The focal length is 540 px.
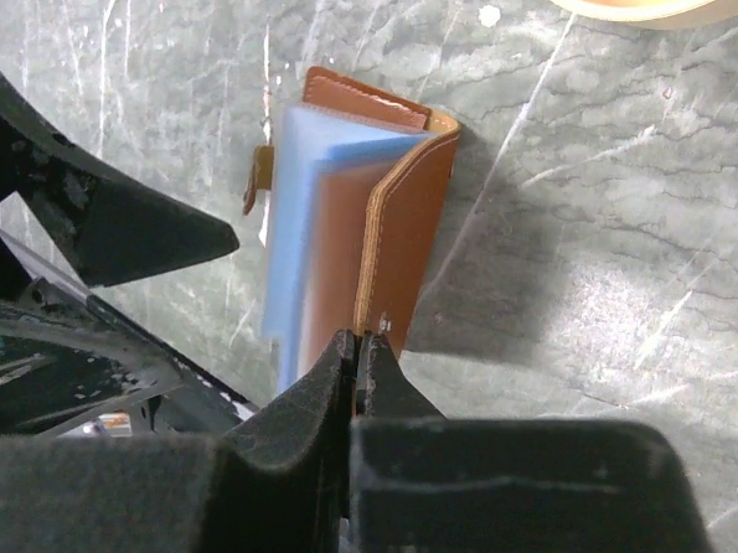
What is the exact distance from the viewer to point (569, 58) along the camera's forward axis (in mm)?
165

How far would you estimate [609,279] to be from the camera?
0.571ft

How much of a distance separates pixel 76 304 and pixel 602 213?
47.6cm

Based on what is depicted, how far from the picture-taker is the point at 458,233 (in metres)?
0.208

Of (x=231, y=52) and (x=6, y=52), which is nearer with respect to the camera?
(x=231, y=52)

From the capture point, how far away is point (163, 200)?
226mm

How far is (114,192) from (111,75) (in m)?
0.182

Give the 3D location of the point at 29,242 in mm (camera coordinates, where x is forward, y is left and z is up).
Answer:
(557, 348, 35)

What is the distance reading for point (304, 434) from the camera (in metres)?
0.078

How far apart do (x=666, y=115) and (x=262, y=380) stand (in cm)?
25.7

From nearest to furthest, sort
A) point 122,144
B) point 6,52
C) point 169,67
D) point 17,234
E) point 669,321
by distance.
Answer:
point 669,321, point 169,67, point 122,144, point 6,52, point 17,234

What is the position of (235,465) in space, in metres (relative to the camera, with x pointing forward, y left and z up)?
(0.039, 0.010, -0.014)

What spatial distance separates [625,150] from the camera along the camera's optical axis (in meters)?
0.161

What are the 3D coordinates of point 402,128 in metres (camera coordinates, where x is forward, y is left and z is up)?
(0.196, -0.012, 0.054)

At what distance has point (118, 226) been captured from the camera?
0.230 m

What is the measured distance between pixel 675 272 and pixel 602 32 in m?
0.075

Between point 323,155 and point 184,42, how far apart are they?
0.188 metres

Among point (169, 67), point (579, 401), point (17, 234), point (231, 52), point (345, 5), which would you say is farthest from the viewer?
point (17, 234)

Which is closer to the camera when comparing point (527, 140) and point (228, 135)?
point (527, 140)

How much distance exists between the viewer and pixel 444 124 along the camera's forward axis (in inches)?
7.81

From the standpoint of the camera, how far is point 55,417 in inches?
6.44

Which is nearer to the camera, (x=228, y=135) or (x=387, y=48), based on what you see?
(x=387, y=48)

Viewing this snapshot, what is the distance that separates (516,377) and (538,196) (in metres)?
0.071
